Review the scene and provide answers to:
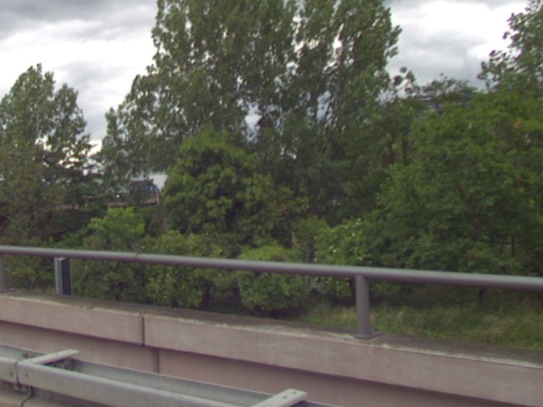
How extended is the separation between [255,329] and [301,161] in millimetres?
15738

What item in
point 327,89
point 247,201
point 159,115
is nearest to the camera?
point 247,201

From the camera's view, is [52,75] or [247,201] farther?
[52,75]

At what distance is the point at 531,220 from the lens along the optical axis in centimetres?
4863

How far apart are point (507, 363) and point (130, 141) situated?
121ft

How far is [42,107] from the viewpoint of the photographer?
60059 millimetres

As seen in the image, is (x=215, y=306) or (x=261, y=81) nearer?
(x=215, y=306)

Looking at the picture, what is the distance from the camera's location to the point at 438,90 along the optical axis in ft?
212

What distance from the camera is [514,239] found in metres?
44.5

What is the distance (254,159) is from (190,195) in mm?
5185

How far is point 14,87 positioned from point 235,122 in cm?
2017

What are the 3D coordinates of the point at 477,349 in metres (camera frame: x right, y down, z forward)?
(9.89, 7.02, 42.15)

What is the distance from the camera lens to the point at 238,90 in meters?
60.6

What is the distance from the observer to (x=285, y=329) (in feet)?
152

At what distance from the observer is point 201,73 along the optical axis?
56.1m

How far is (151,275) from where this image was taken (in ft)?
154

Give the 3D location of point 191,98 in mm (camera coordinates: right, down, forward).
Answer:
(-5555, -7092, 54711)

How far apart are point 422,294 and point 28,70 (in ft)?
114

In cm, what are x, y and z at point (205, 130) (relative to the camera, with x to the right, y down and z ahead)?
(-445, -479, 5314)

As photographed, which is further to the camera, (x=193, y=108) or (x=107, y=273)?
(x=193, y=108)

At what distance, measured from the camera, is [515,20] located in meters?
68.1

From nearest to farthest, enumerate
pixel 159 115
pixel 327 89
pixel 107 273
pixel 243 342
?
pixel 243 342 → pixel 107 273 → pixel 159 115 → pixel 327 89

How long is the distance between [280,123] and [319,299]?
43.0 ft
